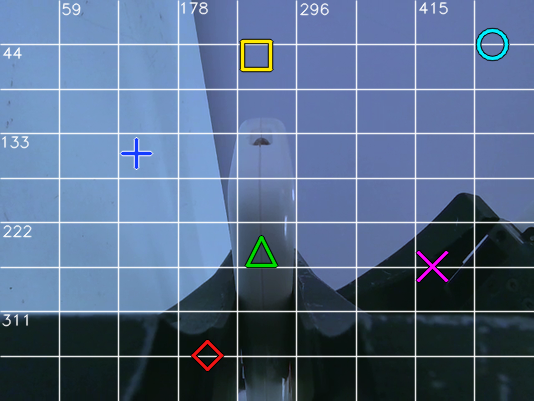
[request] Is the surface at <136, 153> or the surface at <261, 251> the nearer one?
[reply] The surface at <261, 251>.
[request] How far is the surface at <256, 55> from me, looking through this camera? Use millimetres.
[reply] 704 millimetres.
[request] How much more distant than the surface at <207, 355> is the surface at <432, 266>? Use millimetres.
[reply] 105 millimetres.
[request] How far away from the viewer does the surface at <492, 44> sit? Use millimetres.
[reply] 626 millimetres.
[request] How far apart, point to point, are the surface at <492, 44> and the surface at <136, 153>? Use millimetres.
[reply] 684 millimetres.
